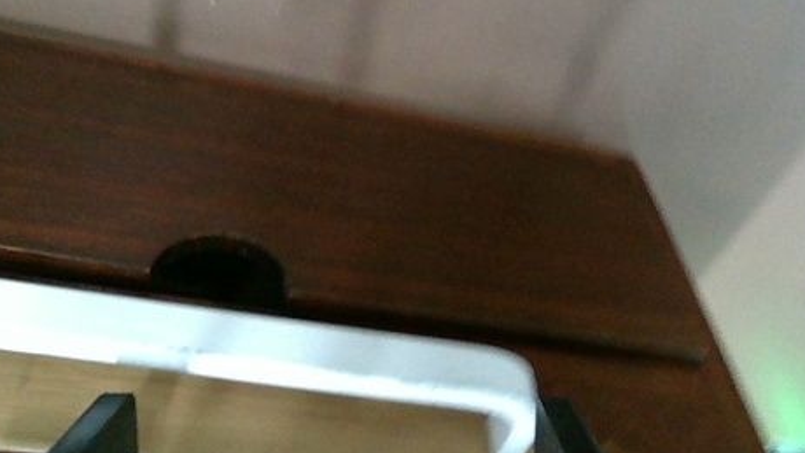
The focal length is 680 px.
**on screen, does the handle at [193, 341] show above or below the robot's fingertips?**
Above

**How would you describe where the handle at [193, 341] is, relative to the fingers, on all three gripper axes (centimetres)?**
Left 3.0cm; up 2.4cm; back 1.7cm

